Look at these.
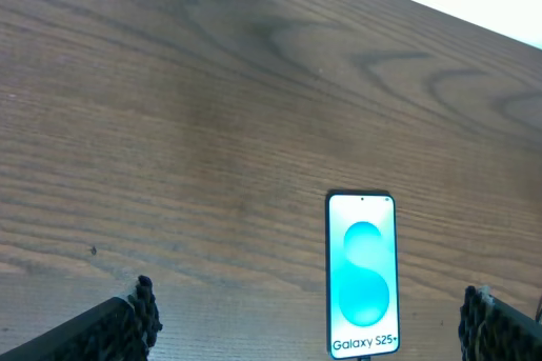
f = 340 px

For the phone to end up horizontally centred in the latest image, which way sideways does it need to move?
left
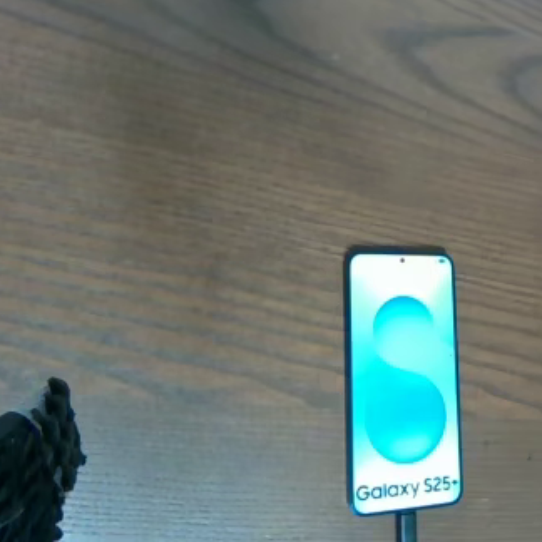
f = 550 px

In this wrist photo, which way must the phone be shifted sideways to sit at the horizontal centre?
left
